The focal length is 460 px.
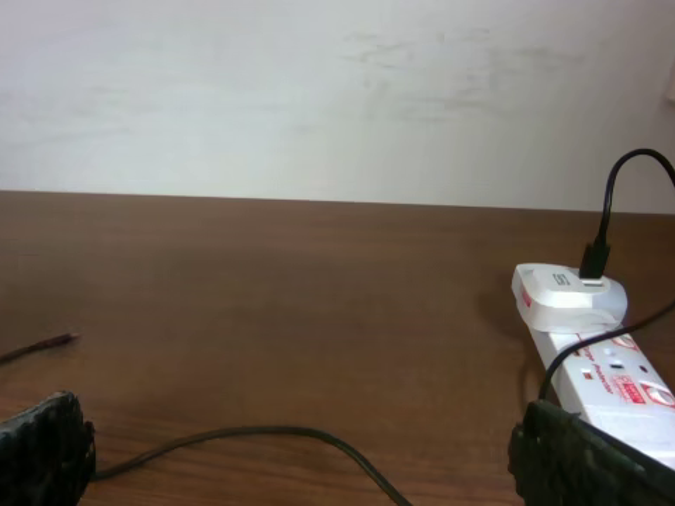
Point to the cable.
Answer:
(256,430)

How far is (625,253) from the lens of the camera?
52.1cm

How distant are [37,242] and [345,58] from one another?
1.399 feet

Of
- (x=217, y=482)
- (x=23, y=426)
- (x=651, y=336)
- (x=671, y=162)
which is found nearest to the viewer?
(x=23, y=426)

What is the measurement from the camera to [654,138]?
22.59 inches

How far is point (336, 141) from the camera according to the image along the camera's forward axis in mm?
593

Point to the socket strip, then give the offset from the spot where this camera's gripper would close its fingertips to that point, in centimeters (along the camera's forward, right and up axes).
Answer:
(605, 371), offset (22.2, 18.6, -4.5)

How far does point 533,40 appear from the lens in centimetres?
52.8

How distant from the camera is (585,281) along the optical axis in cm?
35.4

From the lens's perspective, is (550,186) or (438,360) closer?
(438,360)

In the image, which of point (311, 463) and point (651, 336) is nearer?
point (311, 463)

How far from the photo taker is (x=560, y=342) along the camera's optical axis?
34.3 centimetres

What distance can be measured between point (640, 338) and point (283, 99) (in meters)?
0.45

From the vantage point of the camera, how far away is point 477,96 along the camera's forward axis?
0.56m

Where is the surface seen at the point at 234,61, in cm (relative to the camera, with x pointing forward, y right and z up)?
(55.2, -12.8, 23.7)

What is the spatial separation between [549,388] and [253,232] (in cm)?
35.0

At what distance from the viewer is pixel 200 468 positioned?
27.0cm

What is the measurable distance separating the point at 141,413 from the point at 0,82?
54.0 centimetres

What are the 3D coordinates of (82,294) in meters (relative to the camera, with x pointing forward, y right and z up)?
(0.424, -0.247, -0.040)

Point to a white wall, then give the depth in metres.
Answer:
[283, 85], 0.562 metres
